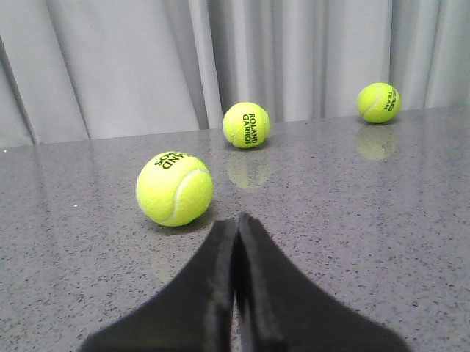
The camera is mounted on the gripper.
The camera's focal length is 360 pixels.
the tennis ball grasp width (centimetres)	6.8
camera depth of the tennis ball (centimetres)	30.3
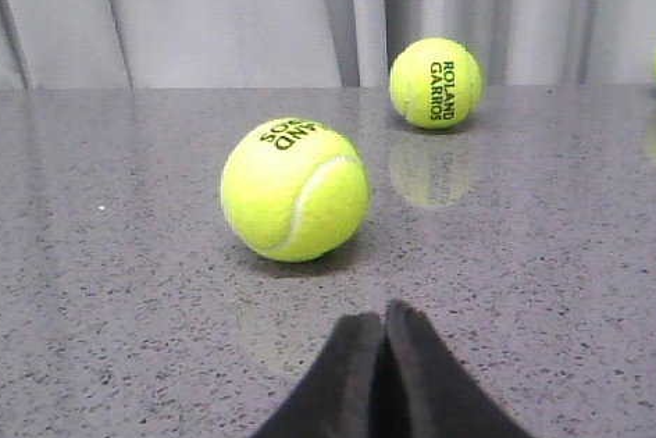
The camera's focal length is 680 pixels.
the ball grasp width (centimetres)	6.7
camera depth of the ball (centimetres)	29.6
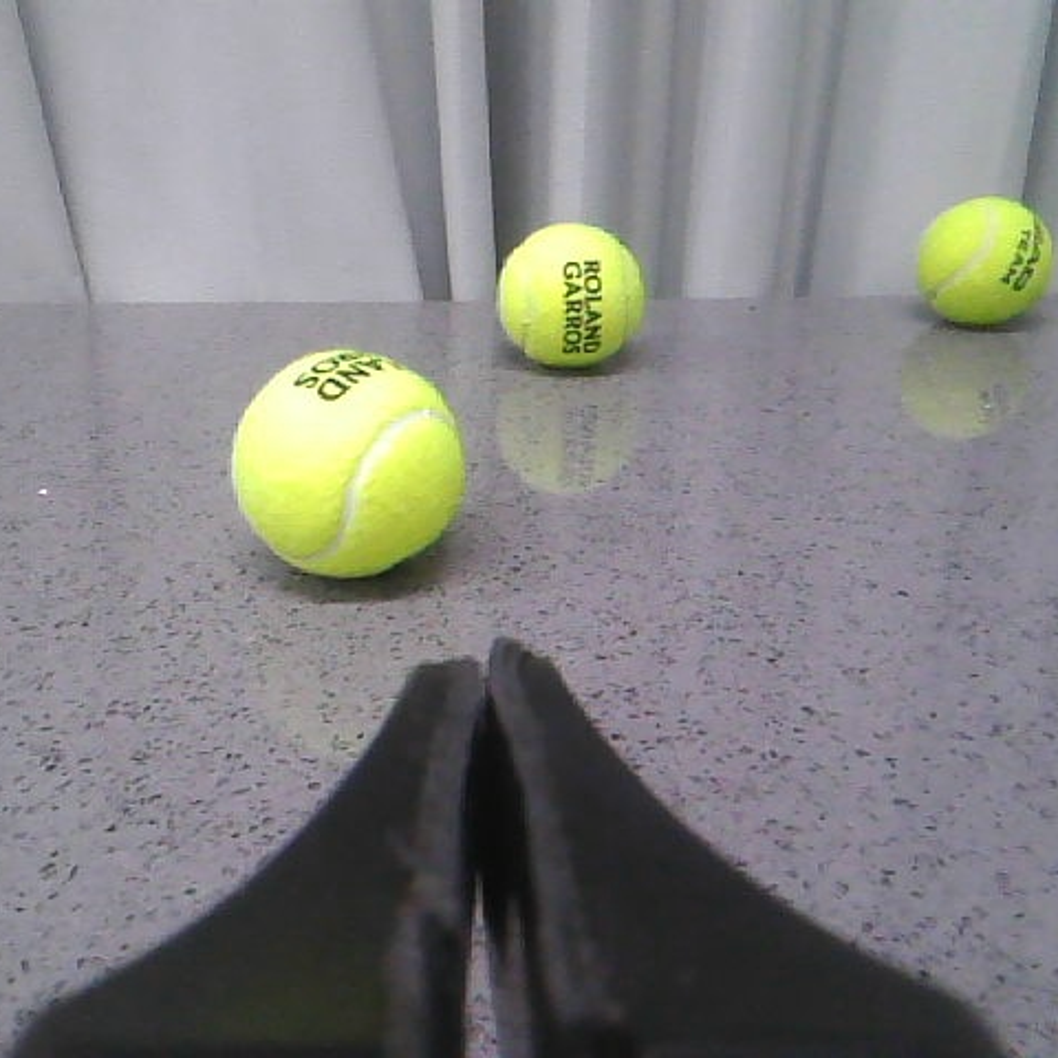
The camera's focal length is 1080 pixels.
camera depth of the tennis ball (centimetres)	29.8
